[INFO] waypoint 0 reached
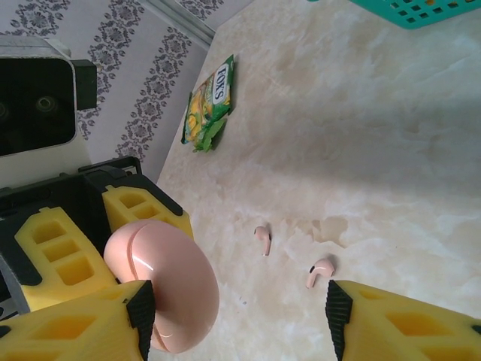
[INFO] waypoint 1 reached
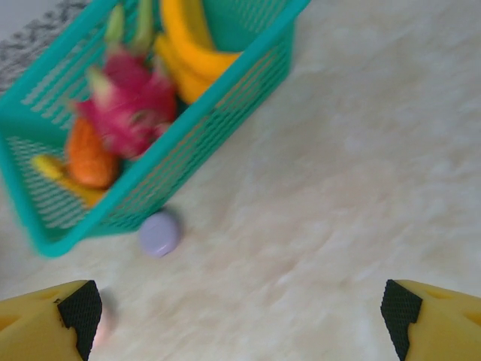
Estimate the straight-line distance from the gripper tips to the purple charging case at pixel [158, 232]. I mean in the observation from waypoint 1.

246 mm

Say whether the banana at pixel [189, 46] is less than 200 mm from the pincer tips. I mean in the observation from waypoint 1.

no

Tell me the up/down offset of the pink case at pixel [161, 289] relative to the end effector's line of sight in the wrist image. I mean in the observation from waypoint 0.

3 mm up

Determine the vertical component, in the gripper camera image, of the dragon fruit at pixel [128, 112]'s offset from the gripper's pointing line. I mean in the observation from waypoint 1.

7 mm up

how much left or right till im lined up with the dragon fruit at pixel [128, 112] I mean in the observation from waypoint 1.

114 mm to the left

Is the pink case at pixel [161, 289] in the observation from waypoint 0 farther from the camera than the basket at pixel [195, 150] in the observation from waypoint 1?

no

